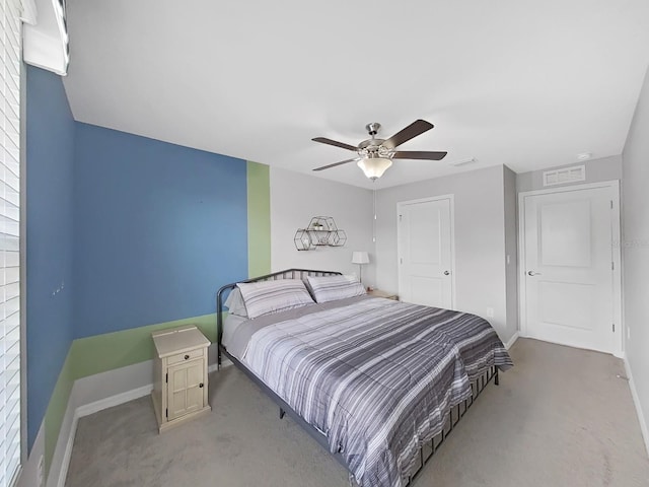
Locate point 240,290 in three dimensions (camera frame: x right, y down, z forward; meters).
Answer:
(-0.91, 0.51, 2.87)

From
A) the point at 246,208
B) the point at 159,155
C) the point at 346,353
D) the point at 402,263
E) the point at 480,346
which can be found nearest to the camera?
the point at 346,353

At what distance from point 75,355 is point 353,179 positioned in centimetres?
374

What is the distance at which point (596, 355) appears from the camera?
10.6ft

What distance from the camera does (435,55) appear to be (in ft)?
4.84

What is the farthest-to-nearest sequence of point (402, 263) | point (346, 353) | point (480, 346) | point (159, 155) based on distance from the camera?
point (402, 263) → point (159, 155) → point (480, 346) → point (346, 353)

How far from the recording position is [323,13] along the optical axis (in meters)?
1.22

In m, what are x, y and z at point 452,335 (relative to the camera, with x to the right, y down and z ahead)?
(1.05, 0.75, 2.17)

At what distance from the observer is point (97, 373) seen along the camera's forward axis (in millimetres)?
2303

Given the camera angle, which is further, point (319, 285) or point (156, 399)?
point (319, 285)

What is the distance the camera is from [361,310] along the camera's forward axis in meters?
2.86

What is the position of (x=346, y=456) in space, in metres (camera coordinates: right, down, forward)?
(0.11, 1.10, 1.37)

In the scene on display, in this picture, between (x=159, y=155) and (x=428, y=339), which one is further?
(x=159, y=155)

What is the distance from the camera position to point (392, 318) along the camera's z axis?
8.45 ft

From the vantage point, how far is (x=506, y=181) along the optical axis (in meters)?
3.54

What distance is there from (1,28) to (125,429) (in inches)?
98.7

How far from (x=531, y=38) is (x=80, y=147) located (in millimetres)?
3271

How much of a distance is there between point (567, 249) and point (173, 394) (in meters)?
4.80

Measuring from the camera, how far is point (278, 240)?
3566mm

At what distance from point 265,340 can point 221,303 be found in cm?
106

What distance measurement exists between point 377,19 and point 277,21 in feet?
1.58

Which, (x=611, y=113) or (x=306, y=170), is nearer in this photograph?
(x=611, y=113)

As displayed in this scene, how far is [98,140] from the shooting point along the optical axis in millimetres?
2324
